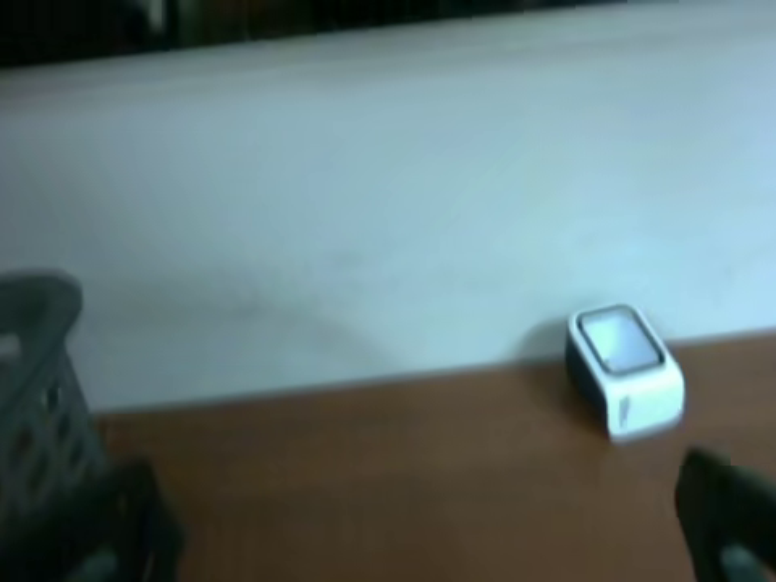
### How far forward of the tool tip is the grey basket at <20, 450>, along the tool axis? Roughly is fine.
about 13 cm

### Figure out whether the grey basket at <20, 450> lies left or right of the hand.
left

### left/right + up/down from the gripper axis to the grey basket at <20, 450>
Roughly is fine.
21 cm to the left; 12 cm down

